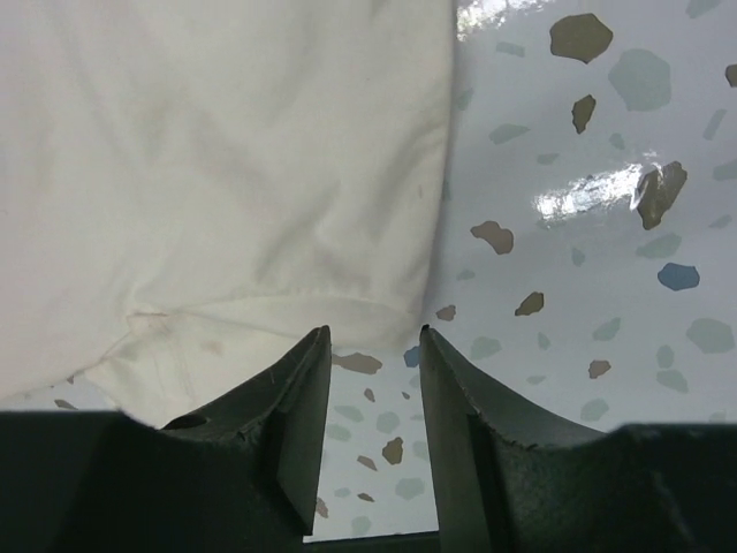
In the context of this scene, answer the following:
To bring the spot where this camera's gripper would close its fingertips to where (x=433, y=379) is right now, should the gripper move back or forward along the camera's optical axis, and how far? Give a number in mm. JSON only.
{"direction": "back", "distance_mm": 34}

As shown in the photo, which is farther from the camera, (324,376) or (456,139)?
(456,139)

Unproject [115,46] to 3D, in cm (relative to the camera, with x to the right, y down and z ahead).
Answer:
(-12.0, -10.9, 20.5)

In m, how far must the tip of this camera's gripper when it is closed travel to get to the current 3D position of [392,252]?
0.071

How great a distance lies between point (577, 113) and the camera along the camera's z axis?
172 mm

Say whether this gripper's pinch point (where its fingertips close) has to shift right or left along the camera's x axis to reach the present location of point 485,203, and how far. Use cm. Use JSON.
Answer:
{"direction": "right", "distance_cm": 4.7}

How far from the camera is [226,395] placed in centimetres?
8.9

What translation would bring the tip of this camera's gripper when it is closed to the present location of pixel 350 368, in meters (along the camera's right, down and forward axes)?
(-0.013, 0.027, 0.093)

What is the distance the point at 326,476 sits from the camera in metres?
0.278

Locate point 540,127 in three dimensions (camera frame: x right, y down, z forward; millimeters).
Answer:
(64, -61, 177)

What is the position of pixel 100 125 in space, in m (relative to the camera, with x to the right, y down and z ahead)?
(-0.137, -0.079, 0.222)

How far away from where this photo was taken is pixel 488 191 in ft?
0.626

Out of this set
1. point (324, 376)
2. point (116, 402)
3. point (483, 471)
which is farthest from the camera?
point (116, 402)

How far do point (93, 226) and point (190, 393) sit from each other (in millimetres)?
112

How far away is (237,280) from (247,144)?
7.1 cm

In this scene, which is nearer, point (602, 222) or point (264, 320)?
point (602, 222)

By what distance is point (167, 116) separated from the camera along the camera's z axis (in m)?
0.212

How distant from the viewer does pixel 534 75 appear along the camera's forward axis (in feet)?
0.559

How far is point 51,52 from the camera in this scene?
21.4cm

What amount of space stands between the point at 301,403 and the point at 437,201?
0.128 m

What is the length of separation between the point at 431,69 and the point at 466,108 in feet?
0.068

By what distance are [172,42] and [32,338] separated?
21.9 cm

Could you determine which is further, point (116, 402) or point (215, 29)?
point (116, 402)

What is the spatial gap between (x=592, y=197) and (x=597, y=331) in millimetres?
61

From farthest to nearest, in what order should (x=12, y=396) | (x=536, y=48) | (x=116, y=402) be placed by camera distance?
(x=12, y=396) → (x=116, y=402) → (x=536, y=48)

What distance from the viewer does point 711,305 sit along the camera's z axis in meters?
0.187

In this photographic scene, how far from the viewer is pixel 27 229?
26.0 centimetres
